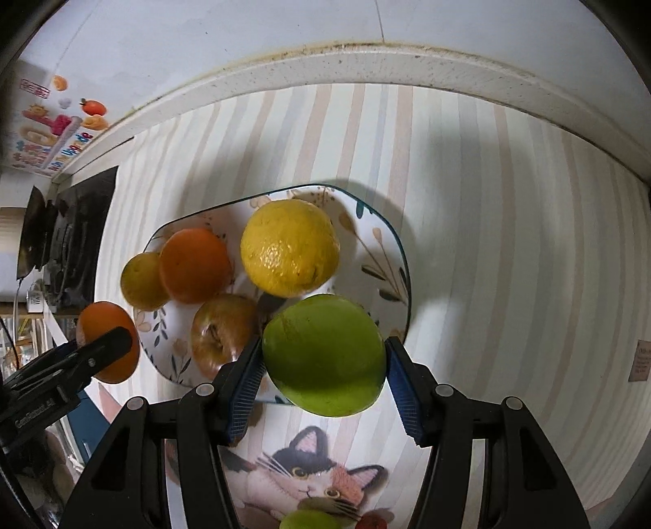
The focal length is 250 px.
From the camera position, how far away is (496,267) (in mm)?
157

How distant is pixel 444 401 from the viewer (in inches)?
2.49

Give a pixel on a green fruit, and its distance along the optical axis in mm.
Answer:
(323, 354), 91 mm

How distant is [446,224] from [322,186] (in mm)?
96

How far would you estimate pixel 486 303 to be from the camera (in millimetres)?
158

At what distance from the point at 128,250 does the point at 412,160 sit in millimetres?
362

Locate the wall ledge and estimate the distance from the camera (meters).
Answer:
(365, 64), 0.168 meters

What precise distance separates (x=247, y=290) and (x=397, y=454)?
190mm

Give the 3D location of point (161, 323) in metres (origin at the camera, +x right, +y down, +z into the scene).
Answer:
(-0.175, 0.051, 0.229)

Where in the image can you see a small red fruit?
[372,521]

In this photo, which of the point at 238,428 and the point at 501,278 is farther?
the point at 501,278

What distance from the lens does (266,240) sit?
134 millimetres

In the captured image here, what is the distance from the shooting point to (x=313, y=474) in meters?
0.184

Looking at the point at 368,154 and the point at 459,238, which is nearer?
the point at 459,238

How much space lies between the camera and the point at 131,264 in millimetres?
183

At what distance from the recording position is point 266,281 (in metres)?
0.143

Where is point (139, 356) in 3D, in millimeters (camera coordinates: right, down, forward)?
(-136, 59, 143)

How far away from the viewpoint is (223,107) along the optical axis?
0.240m

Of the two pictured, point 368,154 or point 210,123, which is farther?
point 210,123

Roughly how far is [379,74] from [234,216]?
0.628 ft
